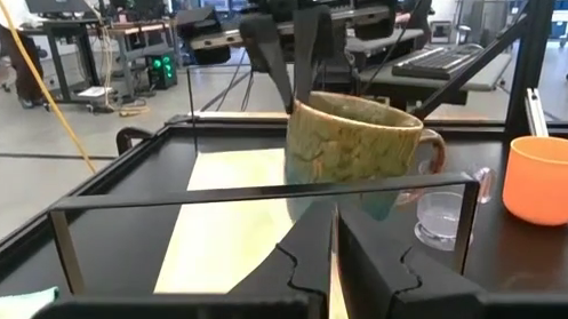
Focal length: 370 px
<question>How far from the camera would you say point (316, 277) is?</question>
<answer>Looks like 6.3 centimeters.</answer>
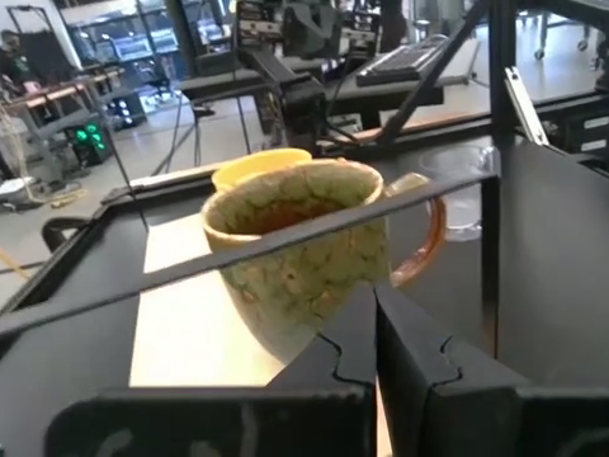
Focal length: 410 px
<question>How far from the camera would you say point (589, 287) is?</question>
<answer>Looks like 33.3 centimeters.</answer>
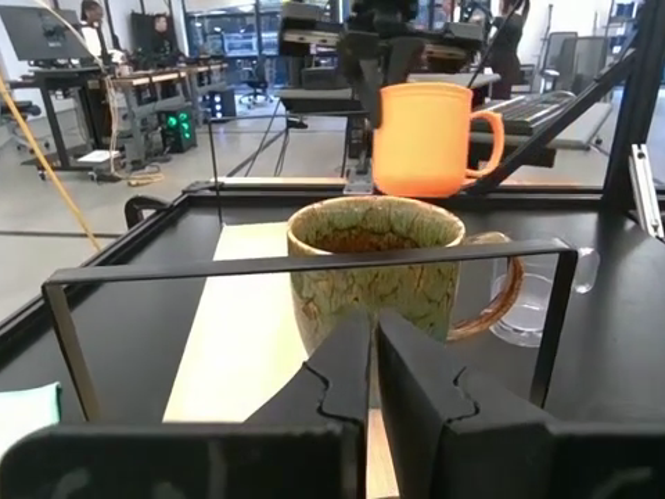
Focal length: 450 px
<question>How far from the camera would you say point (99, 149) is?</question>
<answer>Looks like 461.0 centimeters.</answer>
